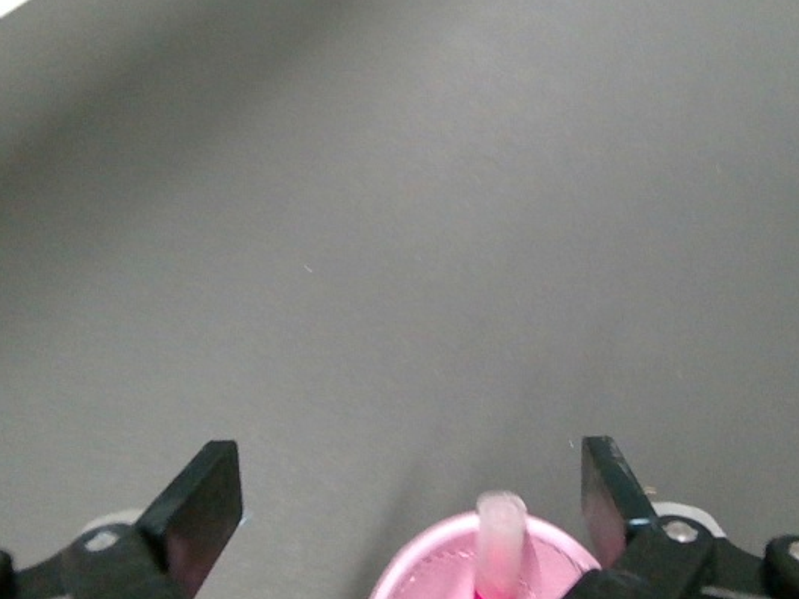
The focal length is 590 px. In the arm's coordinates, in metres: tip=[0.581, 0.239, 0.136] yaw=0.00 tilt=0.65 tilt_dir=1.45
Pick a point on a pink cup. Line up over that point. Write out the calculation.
Pink cup: pixel (430, 574)
Spot straight below the gripper: (406, 534)
Gap right in the image ≈ 0.011 m
Gap up in the image ≈ -0.017 m
Image right, in the arm's axes = (cos(yaw), sin(yaw)) = (cos(0.00), sin(0.00)) = (1.000, 0.000)
Image up, in the arm's axes = (-sin(yaw), cos(yaw)) = (0.000, 1.000)
Move = gap right * image right + gap up * image up = 0.011 * (1.000, 0.000) + (-0.017) * (0.000, 1.000) = (0.011, -0.017) m
Goal = tip + move = (0.581, 0.239) + (0.011, -0.017) = (0.592, 0.222) m
Length of the move = sqrt(0.011^2 + (-0.017)^2) = 0.02025 m
Lined up before the move (within 0.02 m)? 0.02025 >= 0.02, so no
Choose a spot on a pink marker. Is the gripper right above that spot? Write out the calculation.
Pink marker: pixel (497, 537)
Spot straight below the gripper: (406, 534)
Gap right in the image ≈ 0.037 m
Gap up in the image ≈ -0.006 m
Image right, in the arm's axes = (cos(yaw), sin(yaw)) = (cos(0.00), sin(0.00)) = (1.000, 0.000)
Image up, in the arm's axes = (-sin(yaw), cos(yaw)) = (0.000, 1.000)
Move = gap right * image right + gap up * image up = 0.037 * (1.000, 0.000) + (-0.006) * (0.000, 1.000) = (0.037, -0.006) m
Goal = tip + move = (0.581, 0.239) + (0.037, -0.006) = (0.618, 0.233) m
Length of the move = sqrt(0.037^2 + (-0.006)^2) = 0.037 m
Lined up (within 0.02 m)? 0.037 >= 0.02, so no
